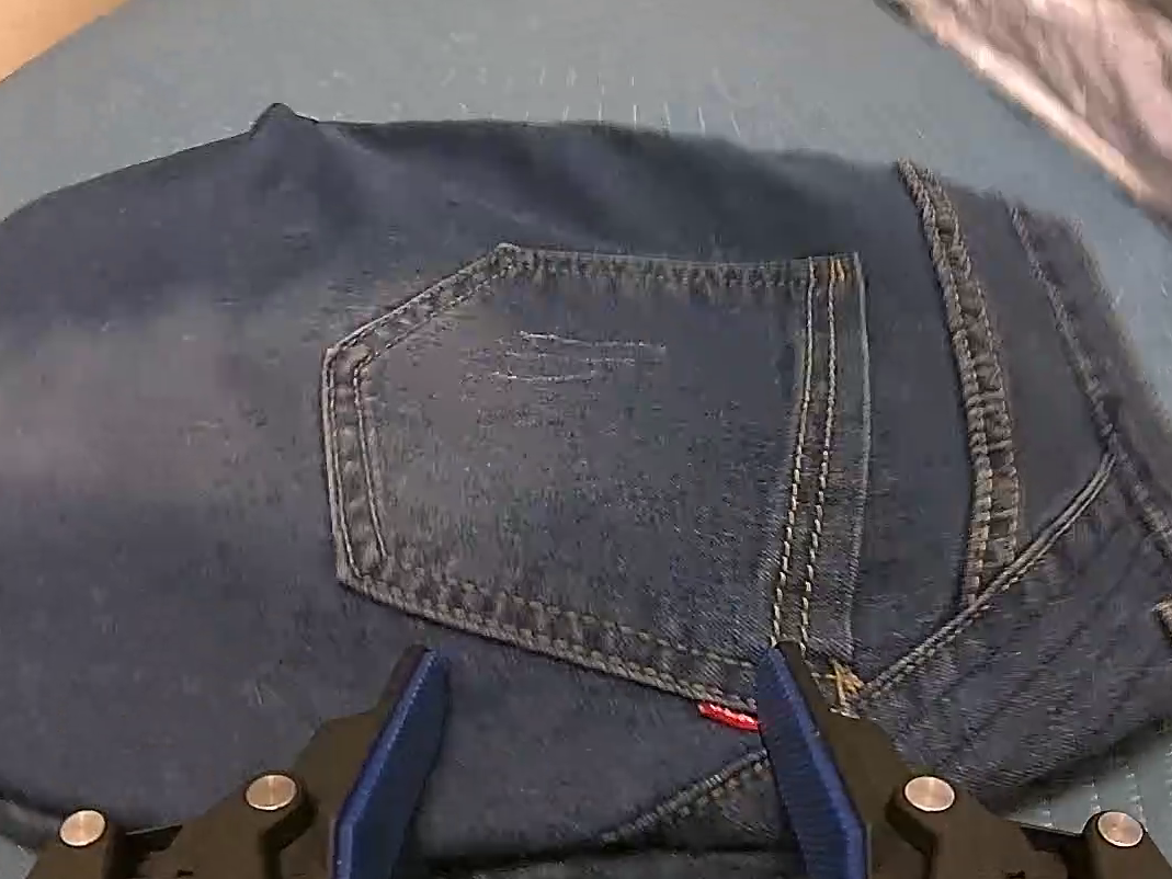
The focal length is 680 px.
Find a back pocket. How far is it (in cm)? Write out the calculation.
Position in the image: (590, 459)
Edge pixels: (327, 468), (866, 484)
Span in pixels = sqrt((866 - 327)^2 + (484 - 468)^2) = 539 px
Physical span ≈ 13.1 cm
Depth = focal length * physical span / span in pixels = 680 * 13.1 / 539 = 16.5 cm
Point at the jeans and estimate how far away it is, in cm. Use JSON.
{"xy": [121, 499], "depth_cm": 15.0}
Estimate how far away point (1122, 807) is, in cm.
11.4
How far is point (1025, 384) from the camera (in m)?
0.175
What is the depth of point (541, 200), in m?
0.219
